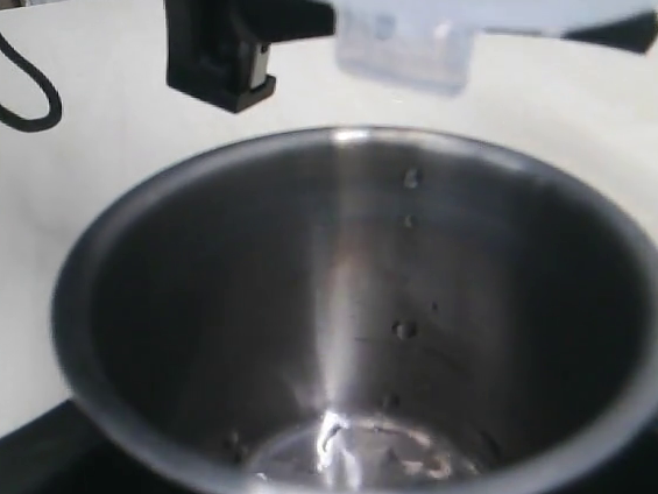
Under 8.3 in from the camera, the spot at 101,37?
Nope
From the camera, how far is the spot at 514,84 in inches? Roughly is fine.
Roughly 12 in
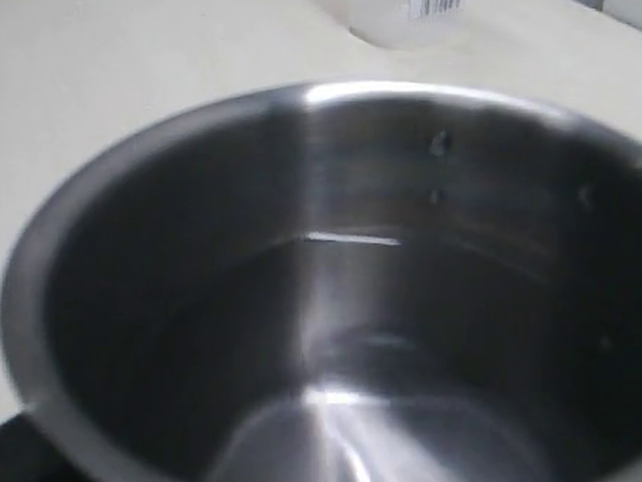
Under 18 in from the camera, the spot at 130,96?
Yep
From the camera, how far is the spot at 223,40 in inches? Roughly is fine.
Roughly 16 in
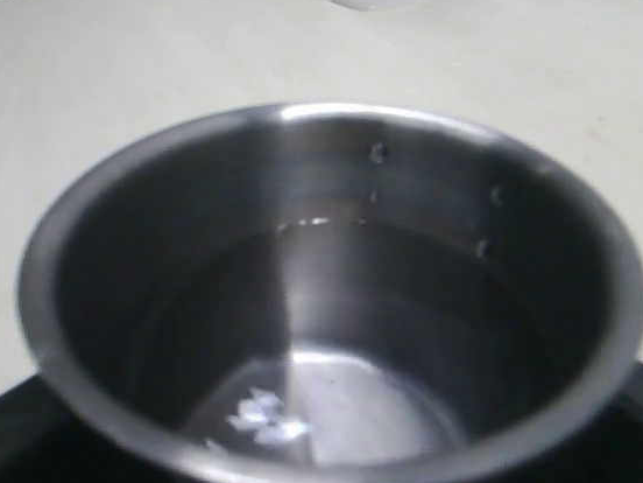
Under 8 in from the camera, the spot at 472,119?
Nope
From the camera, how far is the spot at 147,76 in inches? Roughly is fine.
Roughly 12 in
